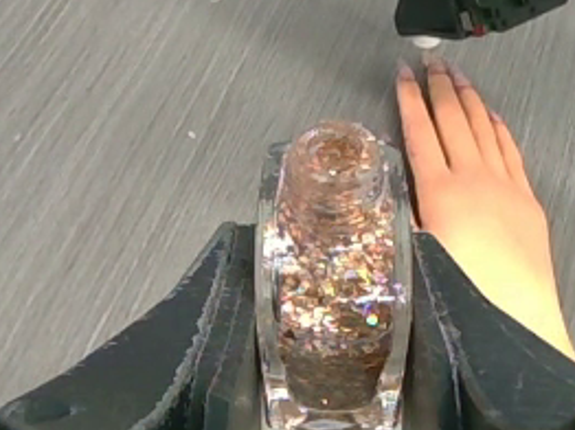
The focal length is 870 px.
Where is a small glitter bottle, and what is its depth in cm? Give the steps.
Pixel: (332, 216)
Edges: (257, 277), (409, 277)
Size in the image = 409 - 257 = 152 px
Actual size ≈ 2.0 cm
Depth = focal length * actual size / size in the image = 870 * 2.0 / 152 = 11.4 cm
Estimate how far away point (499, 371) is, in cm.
8.3
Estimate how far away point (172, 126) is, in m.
0.471
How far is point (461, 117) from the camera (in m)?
0.480
